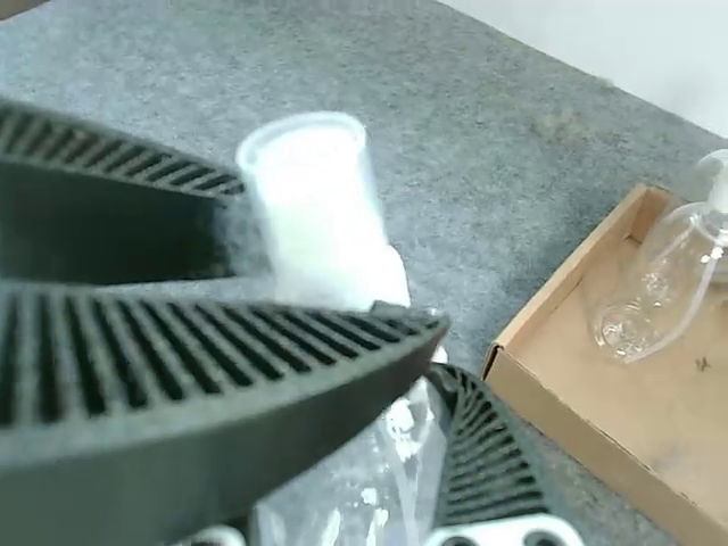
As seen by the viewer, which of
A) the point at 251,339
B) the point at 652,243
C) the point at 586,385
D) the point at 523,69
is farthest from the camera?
the point at 523,69

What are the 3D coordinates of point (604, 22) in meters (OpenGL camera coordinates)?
(0.180, 0.198, -0.406)

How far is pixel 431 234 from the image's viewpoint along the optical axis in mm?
328

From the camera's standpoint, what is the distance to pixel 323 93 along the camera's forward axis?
41.7cm

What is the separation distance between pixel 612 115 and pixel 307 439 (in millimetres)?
415

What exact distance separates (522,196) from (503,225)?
0.032 m

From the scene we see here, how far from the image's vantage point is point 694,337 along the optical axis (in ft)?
0.928

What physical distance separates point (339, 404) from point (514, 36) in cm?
48.1

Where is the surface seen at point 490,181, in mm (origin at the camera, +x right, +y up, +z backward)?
(79, 64, -358)

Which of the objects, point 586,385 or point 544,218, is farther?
point 544,218

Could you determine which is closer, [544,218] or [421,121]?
[544,218]

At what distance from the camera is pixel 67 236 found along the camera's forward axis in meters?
0.084

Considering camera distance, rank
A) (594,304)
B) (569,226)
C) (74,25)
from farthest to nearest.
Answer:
1. (74,25)
2. (569,226)
3. (594,304)

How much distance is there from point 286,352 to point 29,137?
0.175 feet

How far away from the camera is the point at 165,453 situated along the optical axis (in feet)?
0.165

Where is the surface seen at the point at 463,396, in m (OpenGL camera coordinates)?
(0.019, -0.026, -0.110)

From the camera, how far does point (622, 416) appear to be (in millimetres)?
256

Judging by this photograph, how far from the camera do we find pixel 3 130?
7.8cm

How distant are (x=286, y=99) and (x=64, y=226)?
1.169 feet

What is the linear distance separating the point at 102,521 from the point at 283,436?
2.0 centimetres

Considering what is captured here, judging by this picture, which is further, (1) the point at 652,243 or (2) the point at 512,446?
(1) the point at 652,243

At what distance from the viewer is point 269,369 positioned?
6.6 centimetres

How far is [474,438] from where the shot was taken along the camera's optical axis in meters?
0.096
